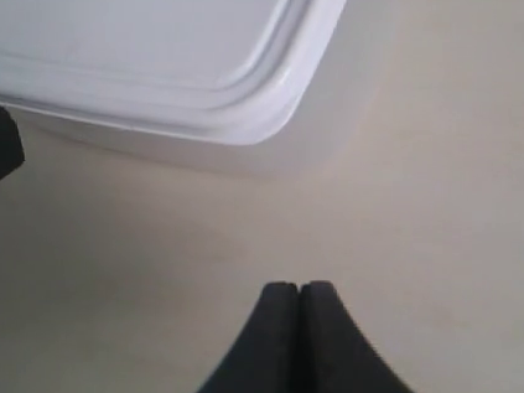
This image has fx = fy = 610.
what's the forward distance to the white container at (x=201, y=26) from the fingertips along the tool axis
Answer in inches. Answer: 3.5 in
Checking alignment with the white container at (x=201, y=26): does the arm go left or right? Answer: Left
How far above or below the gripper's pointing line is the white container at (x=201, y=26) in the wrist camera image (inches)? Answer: 1.8 in up
